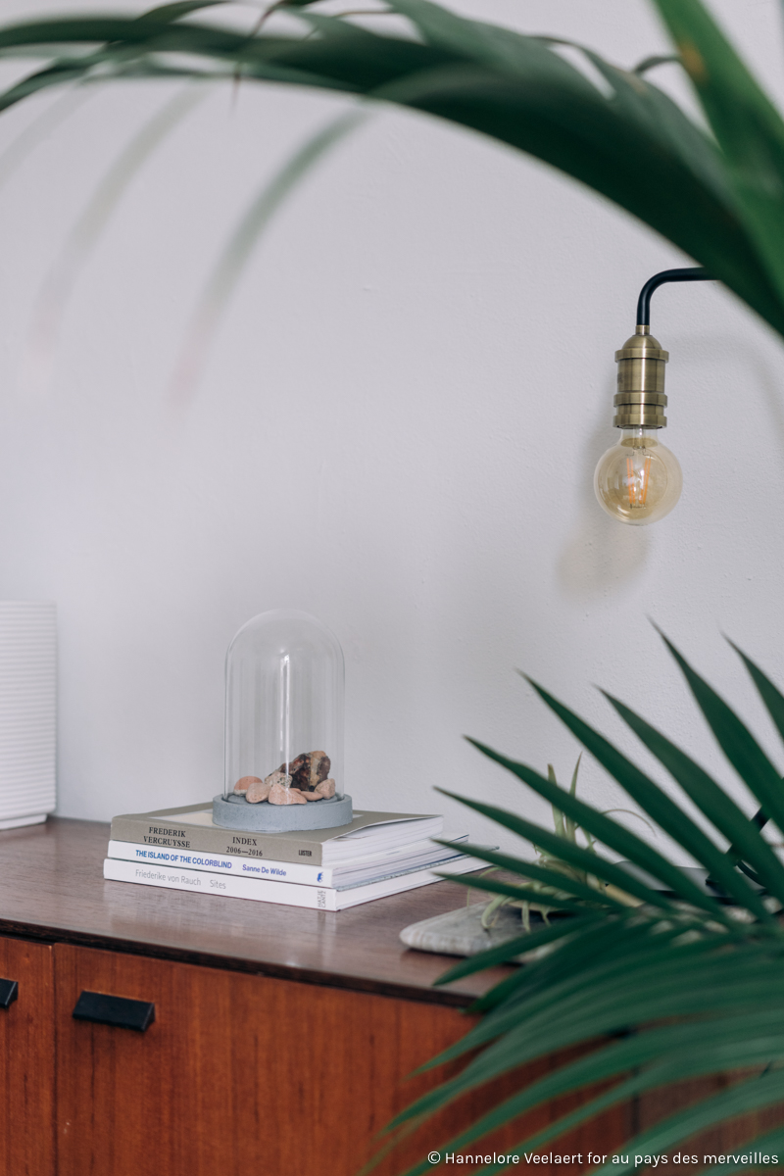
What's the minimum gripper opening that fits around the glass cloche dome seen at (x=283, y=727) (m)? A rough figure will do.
approximately 0.10m
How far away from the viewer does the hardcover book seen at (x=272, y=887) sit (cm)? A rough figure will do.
approximately 119cm
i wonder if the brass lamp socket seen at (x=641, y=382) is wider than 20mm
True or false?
true
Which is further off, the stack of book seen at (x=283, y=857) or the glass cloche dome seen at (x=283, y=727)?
the glass cloche dome
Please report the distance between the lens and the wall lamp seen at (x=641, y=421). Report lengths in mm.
approximately 1187mm
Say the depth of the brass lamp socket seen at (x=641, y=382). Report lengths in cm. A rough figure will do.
approximately 119cm
